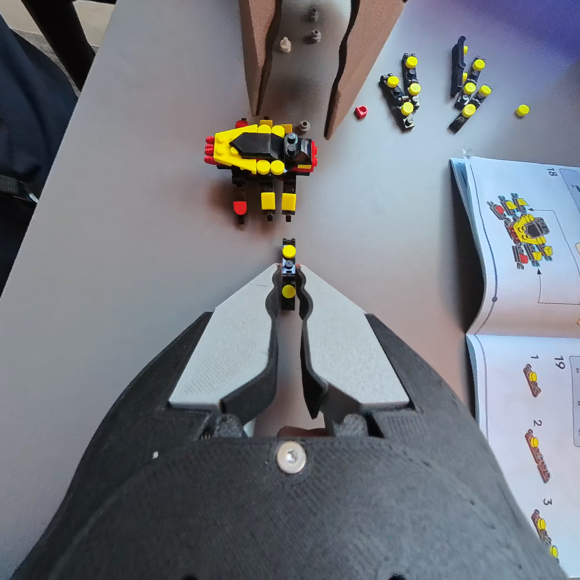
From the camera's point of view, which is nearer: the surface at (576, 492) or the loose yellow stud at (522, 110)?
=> the surface at (576, 492)
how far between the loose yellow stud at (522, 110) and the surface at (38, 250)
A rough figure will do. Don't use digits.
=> thirty-five centimetres
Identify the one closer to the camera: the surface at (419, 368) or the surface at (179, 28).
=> the surface at (419, 368)
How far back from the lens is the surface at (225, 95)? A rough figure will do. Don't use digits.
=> seventeen centimetres
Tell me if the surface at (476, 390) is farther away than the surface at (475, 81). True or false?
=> false
